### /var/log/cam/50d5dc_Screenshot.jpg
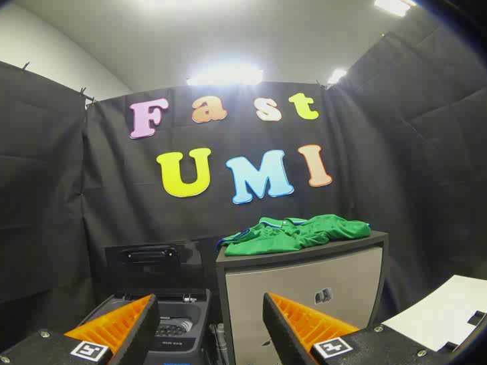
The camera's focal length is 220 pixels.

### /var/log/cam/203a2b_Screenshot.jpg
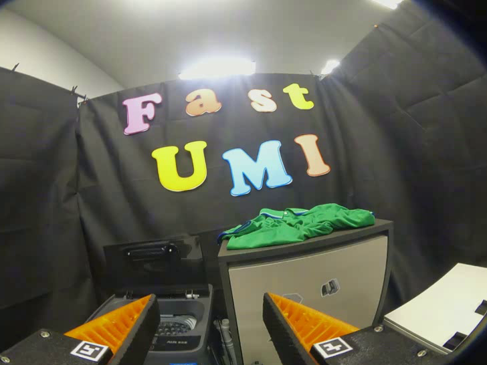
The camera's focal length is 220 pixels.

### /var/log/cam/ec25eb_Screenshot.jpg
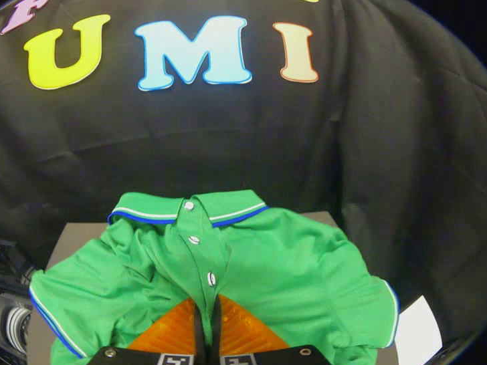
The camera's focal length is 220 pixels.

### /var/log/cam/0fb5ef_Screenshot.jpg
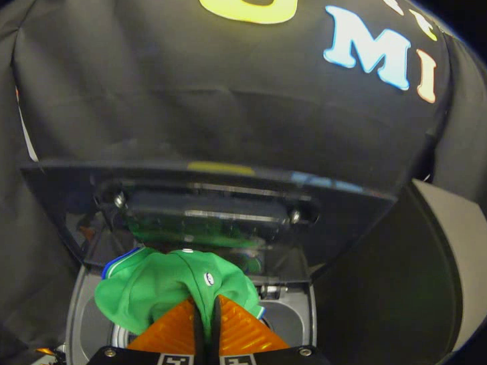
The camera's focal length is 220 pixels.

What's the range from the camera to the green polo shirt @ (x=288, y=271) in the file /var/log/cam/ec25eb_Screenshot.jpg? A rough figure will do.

177mm

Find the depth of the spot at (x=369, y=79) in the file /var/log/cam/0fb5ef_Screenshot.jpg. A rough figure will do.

581mm

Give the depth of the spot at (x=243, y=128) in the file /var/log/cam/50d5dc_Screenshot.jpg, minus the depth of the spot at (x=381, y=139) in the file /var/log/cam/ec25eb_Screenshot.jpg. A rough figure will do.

691mm

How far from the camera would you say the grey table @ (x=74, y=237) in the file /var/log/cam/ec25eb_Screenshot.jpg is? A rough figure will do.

217mm

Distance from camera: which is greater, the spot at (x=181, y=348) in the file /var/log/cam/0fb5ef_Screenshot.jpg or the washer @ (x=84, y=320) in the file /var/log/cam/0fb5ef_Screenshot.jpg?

the washer @ (x=84, y=320) in the file /var/log/cam/0fb5ef_Screenshot.jpg

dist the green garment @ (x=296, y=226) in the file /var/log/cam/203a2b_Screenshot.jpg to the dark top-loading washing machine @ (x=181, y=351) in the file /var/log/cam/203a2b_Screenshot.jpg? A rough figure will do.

423mm

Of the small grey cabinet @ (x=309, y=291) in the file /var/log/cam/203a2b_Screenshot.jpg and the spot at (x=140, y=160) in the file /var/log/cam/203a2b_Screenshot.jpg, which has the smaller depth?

the small grey cabinet @ (x=309, y=291) in the file /var/log/cam/203a2b_Screenshot.jpg

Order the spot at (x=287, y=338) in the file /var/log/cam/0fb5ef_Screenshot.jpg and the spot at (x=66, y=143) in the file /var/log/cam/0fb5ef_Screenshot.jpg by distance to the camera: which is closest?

the spot at (x=287, y=338) in the file /var/log/cam/0fb5ef_Screenshot.jpg

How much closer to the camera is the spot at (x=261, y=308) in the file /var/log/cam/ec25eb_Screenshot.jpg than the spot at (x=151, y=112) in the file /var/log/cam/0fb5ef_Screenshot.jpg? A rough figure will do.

396mm

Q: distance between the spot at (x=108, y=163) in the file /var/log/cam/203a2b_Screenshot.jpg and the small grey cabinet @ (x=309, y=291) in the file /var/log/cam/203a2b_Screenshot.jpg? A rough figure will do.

1218mm

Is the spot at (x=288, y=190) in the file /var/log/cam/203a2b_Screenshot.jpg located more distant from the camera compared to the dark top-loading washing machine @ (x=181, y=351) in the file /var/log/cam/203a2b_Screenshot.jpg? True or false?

true

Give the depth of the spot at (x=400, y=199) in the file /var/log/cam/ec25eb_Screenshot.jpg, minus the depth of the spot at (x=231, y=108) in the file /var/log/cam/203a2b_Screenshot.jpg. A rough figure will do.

-710mm

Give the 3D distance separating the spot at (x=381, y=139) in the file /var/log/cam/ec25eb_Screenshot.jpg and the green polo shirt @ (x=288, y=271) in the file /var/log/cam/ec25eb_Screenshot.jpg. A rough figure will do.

766mm

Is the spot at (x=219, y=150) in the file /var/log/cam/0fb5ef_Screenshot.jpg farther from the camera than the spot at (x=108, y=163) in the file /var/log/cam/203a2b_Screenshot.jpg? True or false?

false

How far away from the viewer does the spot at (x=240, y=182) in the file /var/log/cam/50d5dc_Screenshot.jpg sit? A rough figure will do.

1276mm

